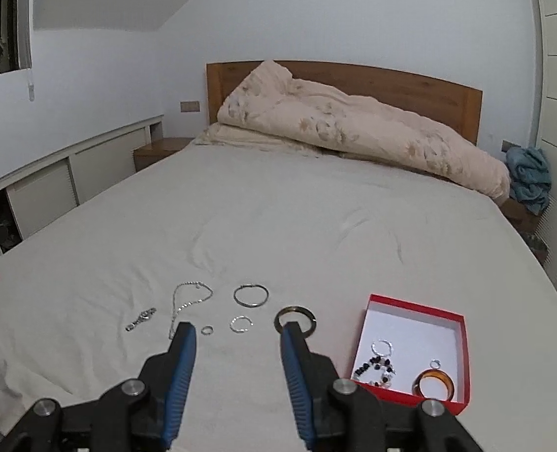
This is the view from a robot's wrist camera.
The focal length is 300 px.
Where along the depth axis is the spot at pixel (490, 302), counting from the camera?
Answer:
58.9 cm
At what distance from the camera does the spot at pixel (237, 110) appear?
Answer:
163.1 cm
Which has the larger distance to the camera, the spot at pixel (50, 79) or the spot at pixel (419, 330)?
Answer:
the spot at pixel (50, 79)
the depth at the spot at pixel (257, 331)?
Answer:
50.9 cm
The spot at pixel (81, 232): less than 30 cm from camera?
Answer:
no
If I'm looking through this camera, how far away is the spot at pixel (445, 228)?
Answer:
91.0 cm
